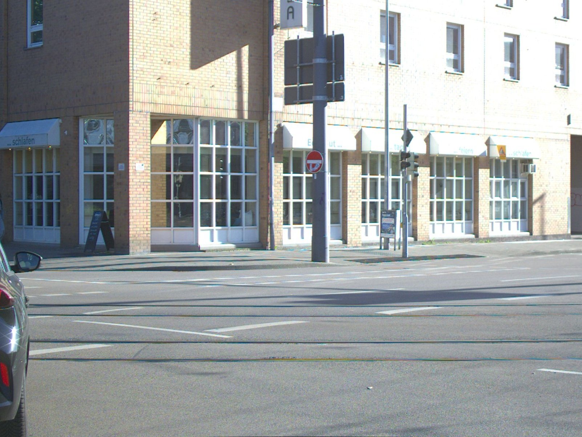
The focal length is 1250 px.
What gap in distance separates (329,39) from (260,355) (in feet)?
73.0

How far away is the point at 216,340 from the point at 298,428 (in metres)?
5.15

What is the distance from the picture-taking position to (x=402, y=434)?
8103 millimetres

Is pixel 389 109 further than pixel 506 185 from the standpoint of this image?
No

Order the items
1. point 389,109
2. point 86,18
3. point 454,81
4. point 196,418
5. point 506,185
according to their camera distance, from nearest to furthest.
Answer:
point 196,418, point 86,18, point 389,109, point 454,81, point 506,185

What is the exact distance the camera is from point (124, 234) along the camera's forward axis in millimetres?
35976

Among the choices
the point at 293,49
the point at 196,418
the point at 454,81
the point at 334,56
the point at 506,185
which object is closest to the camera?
the point at 196,418

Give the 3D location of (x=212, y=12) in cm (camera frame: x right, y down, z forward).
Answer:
(-223, -587, 3570)

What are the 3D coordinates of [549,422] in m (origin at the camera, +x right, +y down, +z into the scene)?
(1.77, 1.38, 8.53)

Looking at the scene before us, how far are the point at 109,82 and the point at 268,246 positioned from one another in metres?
6.91

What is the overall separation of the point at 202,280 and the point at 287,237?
1342 cm

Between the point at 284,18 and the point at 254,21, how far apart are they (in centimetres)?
122

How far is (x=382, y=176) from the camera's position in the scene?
137 feet

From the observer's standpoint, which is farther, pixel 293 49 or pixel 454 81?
pixel 454 81

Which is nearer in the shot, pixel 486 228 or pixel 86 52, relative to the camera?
pixel 86 52

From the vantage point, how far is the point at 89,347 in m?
13.0

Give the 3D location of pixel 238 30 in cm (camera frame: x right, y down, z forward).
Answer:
(-152, -546, 3646)

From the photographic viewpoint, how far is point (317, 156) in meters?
39.4

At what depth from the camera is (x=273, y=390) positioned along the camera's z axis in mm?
9929

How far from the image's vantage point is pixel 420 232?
4345cm

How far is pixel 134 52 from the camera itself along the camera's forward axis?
3390 cm

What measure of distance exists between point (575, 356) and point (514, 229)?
36520mm

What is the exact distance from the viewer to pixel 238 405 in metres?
9.33
